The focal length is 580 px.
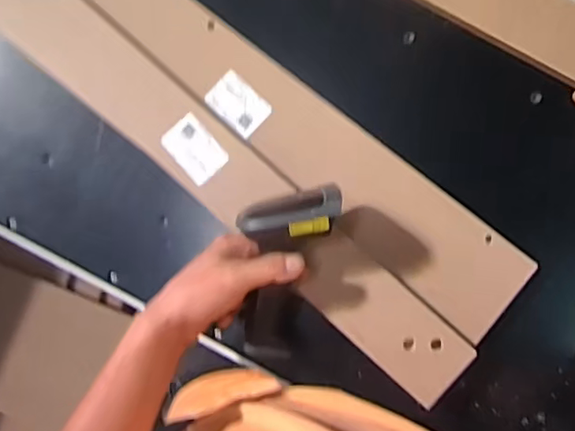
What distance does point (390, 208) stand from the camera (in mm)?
573

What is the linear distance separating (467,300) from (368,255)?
10.4 centimetres

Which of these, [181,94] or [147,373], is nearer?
[147,373]

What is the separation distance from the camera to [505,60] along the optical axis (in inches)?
23.03

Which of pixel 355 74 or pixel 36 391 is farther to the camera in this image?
pixel 36 391

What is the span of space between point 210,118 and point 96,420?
0.295 metres

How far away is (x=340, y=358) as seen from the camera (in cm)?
58.4

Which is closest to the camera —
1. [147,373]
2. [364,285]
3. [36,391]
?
[147,373]

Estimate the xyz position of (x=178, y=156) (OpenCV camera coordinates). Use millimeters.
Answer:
(-106, -58, 574)

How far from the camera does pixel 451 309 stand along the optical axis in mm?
557

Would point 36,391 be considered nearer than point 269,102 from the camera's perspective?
No

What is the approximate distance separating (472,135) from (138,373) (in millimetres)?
397

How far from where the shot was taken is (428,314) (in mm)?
557

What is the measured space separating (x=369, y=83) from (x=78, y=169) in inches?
12.63

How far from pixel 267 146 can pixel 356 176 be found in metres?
0.093

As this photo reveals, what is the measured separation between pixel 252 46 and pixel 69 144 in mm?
221

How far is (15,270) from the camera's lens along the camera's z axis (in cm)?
135.6

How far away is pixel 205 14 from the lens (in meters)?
0.599

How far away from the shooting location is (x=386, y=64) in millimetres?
604

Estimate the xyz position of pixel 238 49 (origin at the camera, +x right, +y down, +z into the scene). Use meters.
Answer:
(-0.050, -0.171, 0.603)

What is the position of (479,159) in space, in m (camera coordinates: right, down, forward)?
(0.197, -0.058, 0.597)

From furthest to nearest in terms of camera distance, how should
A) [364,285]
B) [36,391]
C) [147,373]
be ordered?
[36,391] > [364,285] > [147,373]

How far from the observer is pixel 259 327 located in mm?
534
